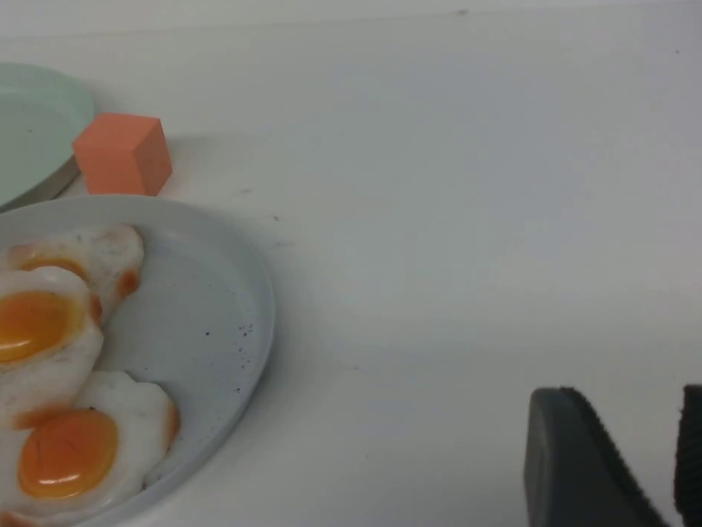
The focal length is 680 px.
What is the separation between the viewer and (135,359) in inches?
11.78

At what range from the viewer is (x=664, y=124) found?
1.394 ft

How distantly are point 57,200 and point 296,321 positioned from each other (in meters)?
0.146

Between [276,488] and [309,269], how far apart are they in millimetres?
119

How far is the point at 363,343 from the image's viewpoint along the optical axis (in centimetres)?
30.3

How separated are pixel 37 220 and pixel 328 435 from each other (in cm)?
19.7

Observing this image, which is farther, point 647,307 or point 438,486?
point 647,307

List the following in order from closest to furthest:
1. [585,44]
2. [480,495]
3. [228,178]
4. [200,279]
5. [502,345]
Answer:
1. [480,495]
2. [502,345]
3. [200,279]
4. [228,178]
5. [585,44]

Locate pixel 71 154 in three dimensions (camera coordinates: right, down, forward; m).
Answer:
(-0.159, -0.062, 0.391)

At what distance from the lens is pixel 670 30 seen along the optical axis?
52.0 cm

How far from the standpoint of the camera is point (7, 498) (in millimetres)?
249

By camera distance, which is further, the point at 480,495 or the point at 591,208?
the point at 591,208

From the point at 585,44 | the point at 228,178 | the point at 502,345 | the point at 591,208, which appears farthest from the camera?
the point at 585,44

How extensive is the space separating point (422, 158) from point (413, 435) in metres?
0.193

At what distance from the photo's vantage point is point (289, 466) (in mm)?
260

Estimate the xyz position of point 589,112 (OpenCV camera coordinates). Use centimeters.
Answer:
(15.3, -9.7, 43.7)

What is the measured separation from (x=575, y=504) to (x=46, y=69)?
48.1cm

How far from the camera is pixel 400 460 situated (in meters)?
0.260

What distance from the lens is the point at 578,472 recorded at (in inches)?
3.47

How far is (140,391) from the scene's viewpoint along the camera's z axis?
27.9cm

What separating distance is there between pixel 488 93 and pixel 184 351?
27.7 centimetres

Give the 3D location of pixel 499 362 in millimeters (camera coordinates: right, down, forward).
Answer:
(64, 43, 293)
